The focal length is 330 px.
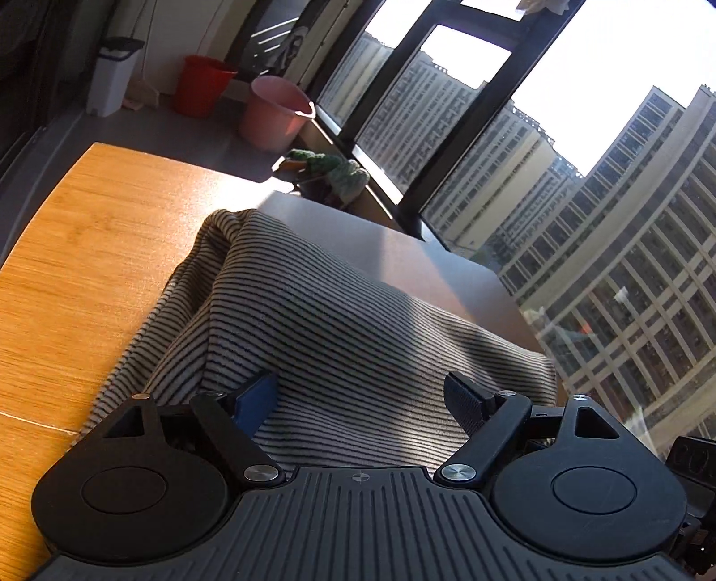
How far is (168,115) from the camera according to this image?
1.436 meters

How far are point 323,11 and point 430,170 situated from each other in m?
1.490

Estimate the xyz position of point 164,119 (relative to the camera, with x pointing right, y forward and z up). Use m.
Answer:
(-1.050, 1.384, 0.941)

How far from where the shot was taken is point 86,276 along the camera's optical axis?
0.153 meters

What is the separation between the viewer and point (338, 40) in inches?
70.88

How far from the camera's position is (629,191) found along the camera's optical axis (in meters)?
0.766

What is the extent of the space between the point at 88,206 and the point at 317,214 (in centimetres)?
23.3

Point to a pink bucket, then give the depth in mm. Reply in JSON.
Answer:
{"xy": [275, 111], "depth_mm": 1549}

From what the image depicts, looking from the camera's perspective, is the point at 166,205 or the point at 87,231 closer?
the point at 87,231

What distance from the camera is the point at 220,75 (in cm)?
144.6

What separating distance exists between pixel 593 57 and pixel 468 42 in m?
0.627

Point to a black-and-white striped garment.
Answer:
(322, 322)

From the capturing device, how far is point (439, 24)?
1.277 meters

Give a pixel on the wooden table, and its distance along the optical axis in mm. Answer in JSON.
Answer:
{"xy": [90, 250], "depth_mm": 165}

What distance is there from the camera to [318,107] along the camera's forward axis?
81.23 inches

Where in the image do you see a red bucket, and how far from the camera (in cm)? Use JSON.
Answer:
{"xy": [201, 85], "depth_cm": 143.5}

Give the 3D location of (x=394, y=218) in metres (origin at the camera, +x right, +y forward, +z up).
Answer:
(0.152, 1.383, 0.319)

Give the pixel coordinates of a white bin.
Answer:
(112,75)

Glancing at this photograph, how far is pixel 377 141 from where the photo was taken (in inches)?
64.69

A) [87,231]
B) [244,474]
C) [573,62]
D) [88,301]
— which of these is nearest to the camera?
[244,474]

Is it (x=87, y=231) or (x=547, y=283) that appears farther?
(x=547, y=283)

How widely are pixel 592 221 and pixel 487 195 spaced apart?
1.407ft
